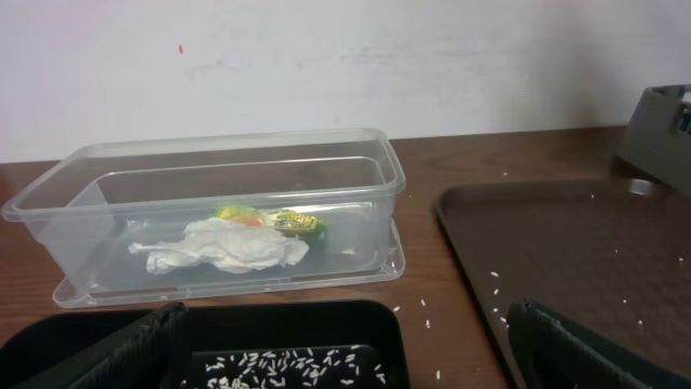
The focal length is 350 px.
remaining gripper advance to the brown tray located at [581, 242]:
23.4 cm.
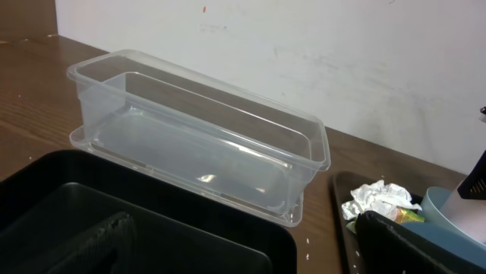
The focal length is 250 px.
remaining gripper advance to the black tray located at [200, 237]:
12.3 cm.
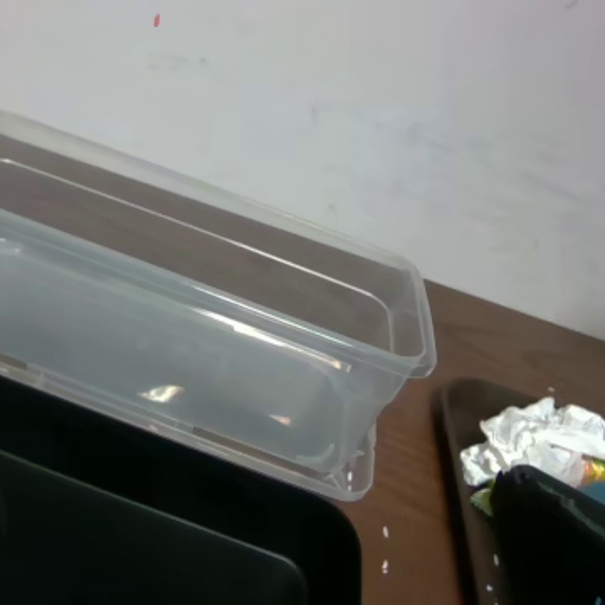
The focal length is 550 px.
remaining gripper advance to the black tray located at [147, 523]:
12.3 cm.
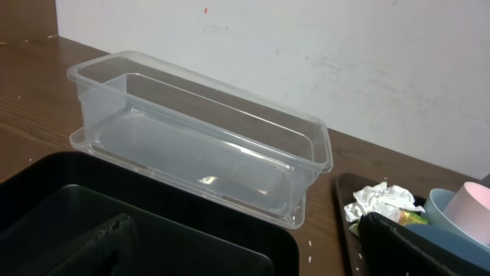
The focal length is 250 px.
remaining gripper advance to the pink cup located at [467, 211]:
19.6 cm.
